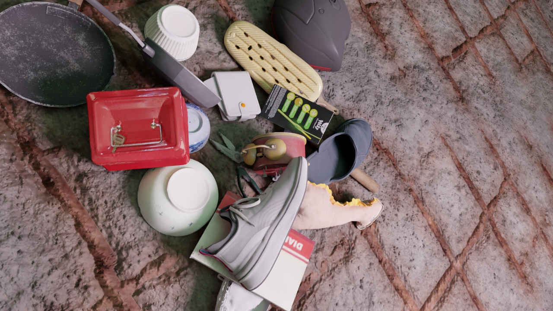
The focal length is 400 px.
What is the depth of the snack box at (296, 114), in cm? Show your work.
Opposite edges: (267, 99), (326, 129)
Real size parallel to the image plane ≈ 15.0 cm
Apparent size = √((326 − 267)² + (129 − 99)²) = 66 px
Distance from the camera = focal length × real size / apparent size = 400 × 15.0 / 66 = 90.9 cm
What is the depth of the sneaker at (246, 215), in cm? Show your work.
Opposite edges: (301, 156), (235, 280)
Real size parallel to the image plane ≈ 25.7 cm
Apparent size = √((301 − 235)² + (280 − 156)²) = 140 px
Distance from the camera = focal length × real size / apparent size = 400 × 25.7 / 140 = 73.4 cm
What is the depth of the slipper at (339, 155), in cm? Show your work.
Opposite edges: (308, 180), (369, 124)
Real size parallel to the image plane ≈ 19.5 cm
Apparent size = √((369 − 308)² + (180 − 124)²) = 83 px
Distance from the camera = focal length × real size / apparent size = 400 × 19.5 / 83 = 94.0 cm
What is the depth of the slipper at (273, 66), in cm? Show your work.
Opposite edges: (227, 29), (315, 101)
Real size parallel to the image plane ≈ 26.9 cm
Apparent size = √((315 − 227)² + (101 − 29)²) = 114 px
Distance from the camera = focal length × real size / apparent size = 400 × 26.9 / 114 = 94.4 cm
